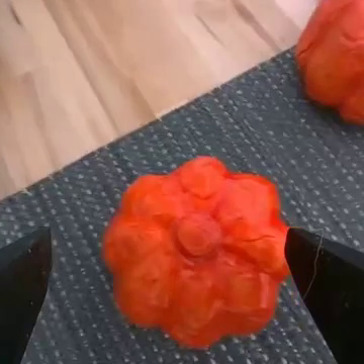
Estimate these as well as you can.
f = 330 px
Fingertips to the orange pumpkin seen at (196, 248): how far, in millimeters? Approx. 11 mm.
